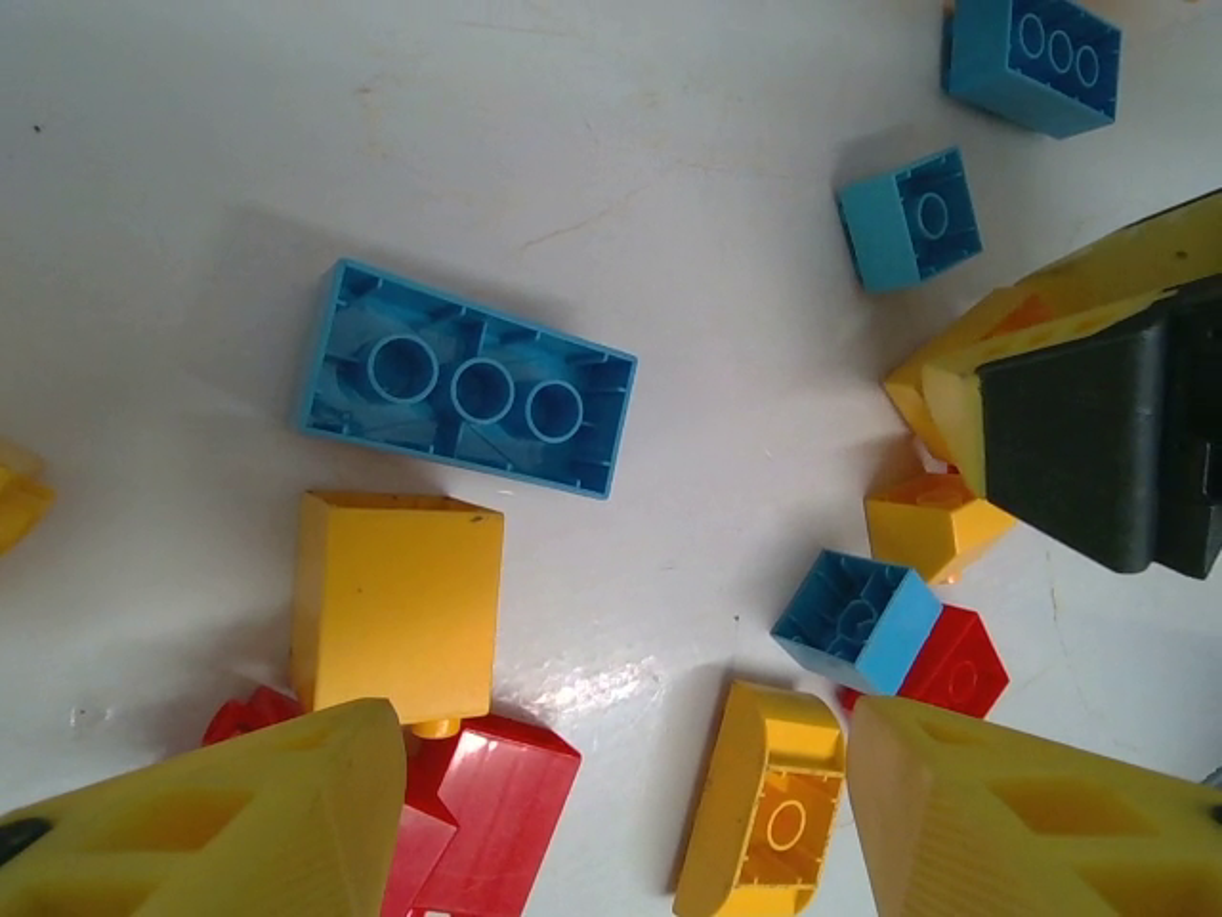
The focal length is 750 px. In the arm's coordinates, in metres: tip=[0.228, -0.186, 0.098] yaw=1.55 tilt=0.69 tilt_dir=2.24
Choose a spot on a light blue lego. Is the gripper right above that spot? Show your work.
Light blue lego: pixel (909, 218)
Where the gripper would land: (472, 642)
Gap right in the image ≈ 0.136 m
Gap up in the image ≈ 0.098 m
Image right, in the arm's axes = (cos(yaw), sin(yaw)) = (cos(1.55), sin(1.55)) = (0.021, 1.000)
Image up, in the arm's axes = (-sin(yaw), cos(yaw)) = (-1.000, 0.021)
Move = gap right × image right + gap up × image up = 0.136 × (0.021, 1.000) + 0.098 × (-1.000, 0.021) = (-0.095, 0.138) m
New position = tip + move = (0.228, -0.186) + (-0.095, 0.138) = (0.133, -0.048) m
Length of the move = √((-0.095)² + 0.138²) = 0.168 m
Lined up (within 0.02 m)? 0.168 ≥ 0.02, so no
